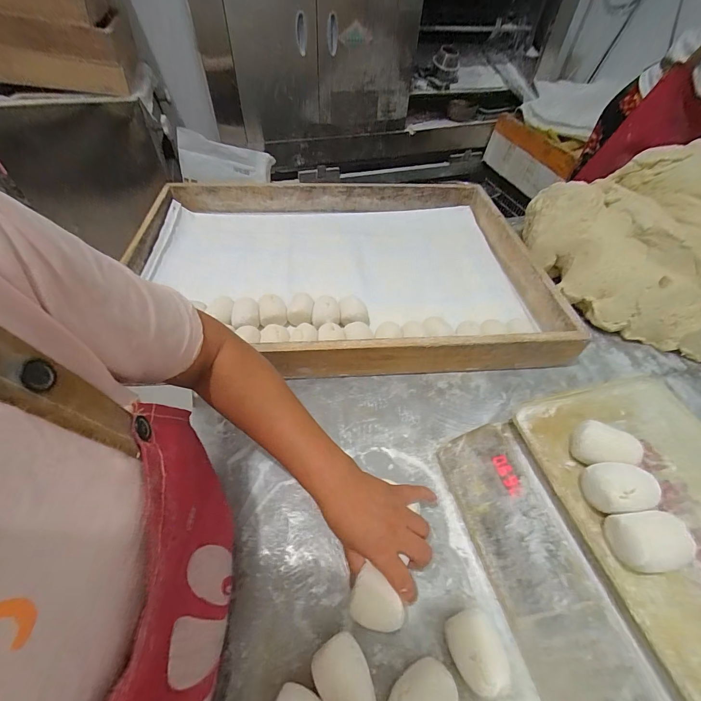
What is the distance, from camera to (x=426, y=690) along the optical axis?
0.960 ft

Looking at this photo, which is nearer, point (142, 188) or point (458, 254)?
point (458, 254)

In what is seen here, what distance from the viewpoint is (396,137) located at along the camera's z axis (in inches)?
61.04

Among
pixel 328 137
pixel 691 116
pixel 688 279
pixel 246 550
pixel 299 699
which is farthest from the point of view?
pixel 328 137

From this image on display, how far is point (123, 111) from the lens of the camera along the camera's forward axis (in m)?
1.090

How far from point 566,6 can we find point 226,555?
2.014m

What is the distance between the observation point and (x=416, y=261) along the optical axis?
77.4cm

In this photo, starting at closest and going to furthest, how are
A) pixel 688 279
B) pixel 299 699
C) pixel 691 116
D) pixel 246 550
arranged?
pixel 299 699, pixel 246 550, pixel 688 279, pixel 691 116

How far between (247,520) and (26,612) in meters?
0.258

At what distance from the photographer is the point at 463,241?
784 millimetres

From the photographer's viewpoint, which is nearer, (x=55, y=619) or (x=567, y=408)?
(x=55, y=619)

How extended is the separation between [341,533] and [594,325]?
2.059ft

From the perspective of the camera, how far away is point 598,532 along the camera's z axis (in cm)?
33.0

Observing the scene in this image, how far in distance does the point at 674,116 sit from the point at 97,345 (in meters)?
1.184

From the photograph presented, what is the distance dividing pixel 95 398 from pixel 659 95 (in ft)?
3.974

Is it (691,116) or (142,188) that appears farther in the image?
(142,188)

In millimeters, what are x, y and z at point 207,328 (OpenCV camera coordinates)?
(-150, -23, 346)

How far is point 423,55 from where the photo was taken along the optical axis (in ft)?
4.785

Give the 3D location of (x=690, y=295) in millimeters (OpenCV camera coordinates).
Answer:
(598, -96, 578)

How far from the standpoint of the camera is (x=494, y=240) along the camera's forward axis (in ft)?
2.525

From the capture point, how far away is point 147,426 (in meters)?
0.250

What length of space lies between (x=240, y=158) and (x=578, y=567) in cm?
145.9

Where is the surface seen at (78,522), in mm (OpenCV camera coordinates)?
(-156, 98, 189)
